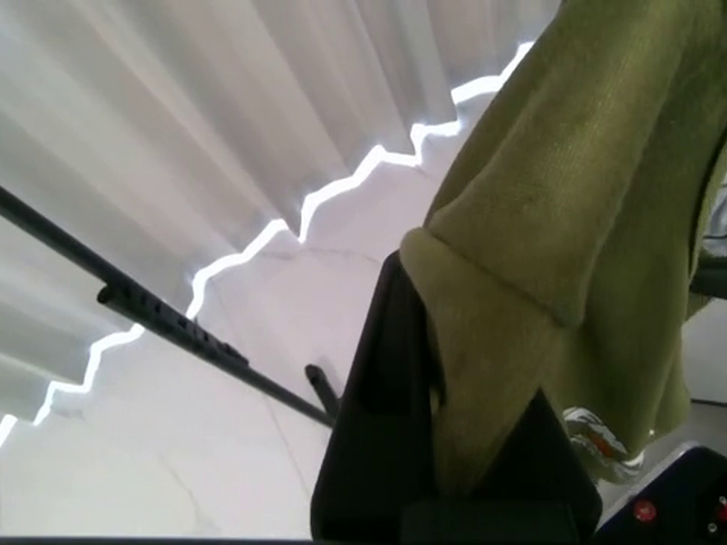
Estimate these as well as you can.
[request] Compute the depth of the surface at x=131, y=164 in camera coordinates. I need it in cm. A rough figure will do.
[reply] roughly 120 cm
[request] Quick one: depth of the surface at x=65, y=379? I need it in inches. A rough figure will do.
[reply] roughly 58 in
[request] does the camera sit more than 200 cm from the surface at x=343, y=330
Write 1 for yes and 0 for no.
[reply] 0
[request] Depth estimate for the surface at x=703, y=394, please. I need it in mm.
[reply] roughly 951 mm
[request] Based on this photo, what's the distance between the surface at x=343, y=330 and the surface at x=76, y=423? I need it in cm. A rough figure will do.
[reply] roughly 83 cm
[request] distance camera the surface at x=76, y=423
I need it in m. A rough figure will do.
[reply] roughly 1.43 m
